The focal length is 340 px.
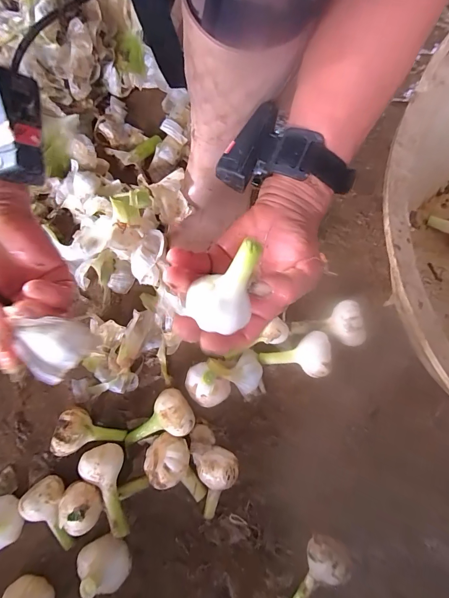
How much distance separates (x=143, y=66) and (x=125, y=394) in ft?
1.466

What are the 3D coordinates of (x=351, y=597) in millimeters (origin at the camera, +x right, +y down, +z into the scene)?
(120, 283, 315)

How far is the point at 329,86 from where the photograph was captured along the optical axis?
0.797 feet

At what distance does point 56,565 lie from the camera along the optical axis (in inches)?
12.40

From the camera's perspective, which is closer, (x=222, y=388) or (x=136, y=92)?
(x=222, y=388)

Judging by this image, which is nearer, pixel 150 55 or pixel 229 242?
pixel 229 242

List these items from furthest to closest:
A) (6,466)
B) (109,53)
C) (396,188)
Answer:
(109,53) > (6,466) > (396,188)

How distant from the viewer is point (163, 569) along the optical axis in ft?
1.056

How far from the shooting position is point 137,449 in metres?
0.350

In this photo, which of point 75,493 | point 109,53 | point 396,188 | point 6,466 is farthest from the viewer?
point 109,53

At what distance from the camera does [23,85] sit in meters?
0.221

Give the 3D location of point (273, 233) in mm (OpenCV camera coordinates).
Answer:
(38, -50, 257)

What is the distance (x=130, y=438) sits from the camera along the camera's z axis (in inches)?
13.77

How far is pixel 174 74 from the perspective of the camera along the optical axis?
37.4 cm

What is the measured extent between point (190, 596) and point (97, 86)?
0.637 metres

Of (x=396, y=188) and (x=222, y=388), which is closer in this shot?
(x=396, y=188)

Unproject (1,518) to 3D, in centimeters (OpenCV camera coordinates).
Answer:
(-20.6, 20.3, 30.4)

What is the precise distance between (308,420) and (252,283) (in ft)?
0.732

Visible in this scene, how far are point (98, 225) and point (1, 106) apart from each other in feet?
0.534

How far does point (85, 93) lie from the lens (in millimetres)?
460

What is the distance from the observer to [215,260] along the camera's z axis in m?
0.273

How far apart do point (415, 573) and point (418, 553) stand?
18mm

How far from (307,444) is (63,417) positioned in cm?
25.8
